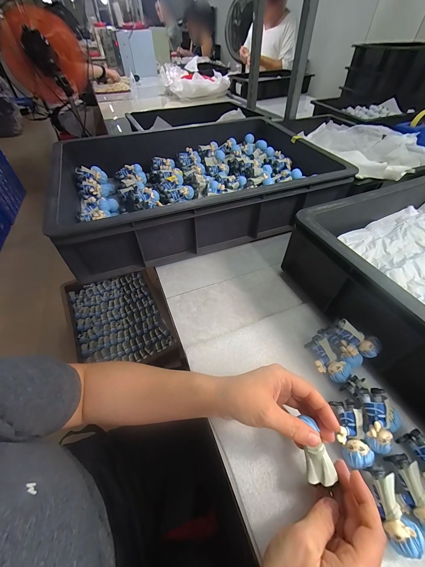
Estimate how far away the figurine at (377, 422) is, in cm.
24.7
